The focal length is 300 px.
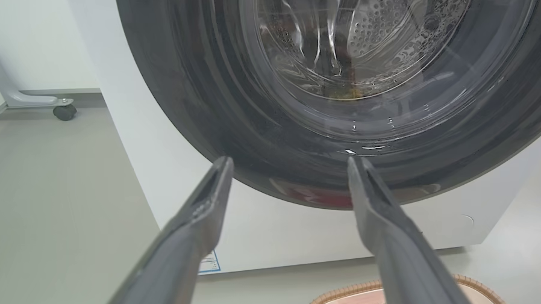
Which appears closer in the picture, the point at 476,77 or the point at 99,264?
the point at 476,77

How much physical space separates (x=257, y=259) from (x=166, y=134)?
0.304m

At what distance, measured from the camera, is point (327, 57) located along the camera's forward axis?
0.366m

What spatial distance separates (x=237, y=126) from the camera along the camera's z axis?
1.137 ft

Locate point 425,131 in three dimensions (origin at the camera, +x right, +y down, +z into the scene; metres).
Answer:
(0.202, -0.027, 0.374)

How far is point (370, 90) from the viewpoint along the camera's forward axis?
0.386 meters

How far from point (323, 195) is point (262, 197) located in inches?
3.75

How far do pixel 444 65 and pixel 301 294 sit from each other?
452 millimetres

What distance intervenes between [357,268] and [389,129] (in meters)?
0.337

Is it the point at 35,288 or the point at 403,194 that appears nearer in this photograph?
the point at 403,194

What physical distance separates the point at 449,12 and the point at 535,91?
140mm

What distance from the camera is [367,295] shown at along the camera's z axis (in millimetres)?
413

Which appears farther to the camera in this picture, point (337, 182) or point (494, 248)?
point (494, 248)

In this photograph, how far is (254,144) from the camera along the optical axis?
0.363 m

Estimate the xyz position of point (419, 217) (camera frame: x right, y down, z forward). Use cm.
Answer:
(25.7, 11.4, 49.2)

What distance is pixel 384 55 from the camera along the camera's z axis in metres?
0.369

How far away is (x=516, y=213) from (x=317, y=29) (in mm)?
737

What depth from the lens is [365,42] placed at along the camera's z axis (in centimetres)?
36.0

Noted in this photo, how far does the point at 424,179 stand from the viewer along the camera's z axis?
37.6 centimetres

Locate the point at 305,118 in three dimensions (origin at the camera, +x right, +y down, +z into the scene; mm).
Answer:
(44, -42, 373)

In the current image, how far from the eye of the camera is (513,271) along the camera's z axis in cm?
57.6
